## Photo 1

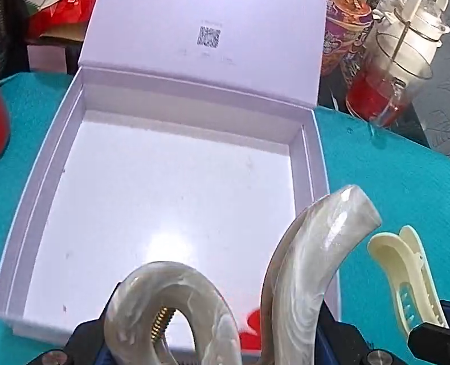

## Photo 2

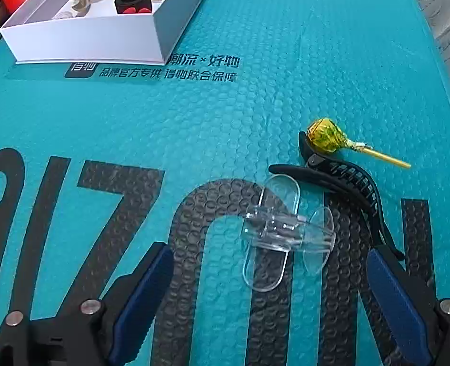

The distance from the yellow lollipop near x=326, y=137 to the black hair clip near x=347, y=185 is 3.7 centimeters.
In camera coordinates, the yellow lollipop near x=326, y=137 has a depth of 19.1 centimeters.
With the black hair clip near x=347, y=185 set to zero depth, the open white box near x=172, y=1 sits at 5.3 centimeters.
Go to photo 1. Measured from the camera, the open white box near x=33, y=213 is 22.7 centimeters away.
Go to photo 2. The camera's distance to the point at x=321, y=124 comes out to 19.3 centimeters.
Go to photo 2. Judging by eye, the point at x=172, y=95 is 24.1 centimeters from the camera.
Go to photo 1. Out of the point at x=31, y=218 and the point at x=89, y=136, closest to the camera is the point at x=31, y=218.
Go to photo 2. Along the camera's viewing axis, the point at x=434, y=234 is 17.5 centimeters out.
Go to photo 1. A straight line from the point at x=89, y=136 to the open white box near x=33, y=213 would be 10.8 centimeters long.
